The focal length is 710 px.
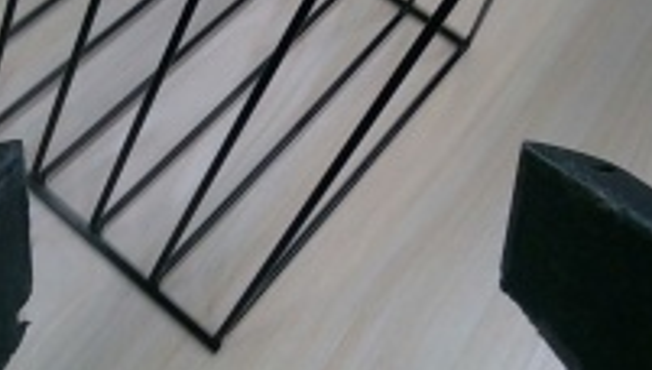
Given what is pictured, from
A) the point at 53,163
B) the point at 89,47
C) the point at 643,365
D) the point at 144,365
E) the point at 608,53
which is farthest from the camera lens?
the point at 608,53

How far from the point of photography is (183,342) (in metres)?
0.261

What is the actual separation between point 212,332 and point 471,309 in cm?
10.4

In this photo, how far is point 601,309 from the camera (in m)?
0.087

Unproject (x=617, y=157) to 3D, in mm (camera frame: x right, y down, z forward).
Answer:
(130, -13, 346)

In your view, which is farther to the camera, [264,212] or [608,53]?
[608,53]

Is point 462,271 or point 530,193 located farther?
point 462,271

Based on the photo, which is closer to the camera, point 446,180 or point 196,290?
point 196,290

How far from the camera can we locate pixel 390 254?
11.70 inches

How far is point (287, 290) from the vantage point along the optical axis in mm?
279

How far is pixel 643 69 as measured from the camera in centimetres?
37.5

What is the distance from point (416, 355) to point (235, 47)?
155 millimetres

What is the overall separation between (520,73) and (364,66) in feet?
0.252

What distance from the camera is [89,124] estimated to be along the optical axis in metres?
0.289

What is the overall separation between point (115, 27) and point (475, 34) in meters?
0.172

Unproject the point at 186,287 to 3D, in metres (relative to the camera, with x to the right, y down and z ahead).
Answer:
(-0.054, 0.039, 0.270)

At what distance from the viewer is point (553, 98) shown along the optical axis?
35.3 centimetres

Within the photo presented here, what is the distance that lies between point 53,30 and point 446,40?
18.8 cm

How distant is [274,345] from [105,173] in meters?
0.096

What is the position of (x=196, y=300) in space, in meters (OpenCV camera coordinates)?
(-0.050, 0.044, 0.269)

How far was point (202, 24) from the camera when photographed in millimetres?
325

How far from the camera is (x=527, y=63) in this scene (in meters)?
0.359

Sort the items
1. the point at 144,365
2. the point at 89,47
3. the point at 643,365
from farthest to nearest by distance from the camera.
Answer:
the point at 89,47 > the point at 144,365 > the point at 643,365
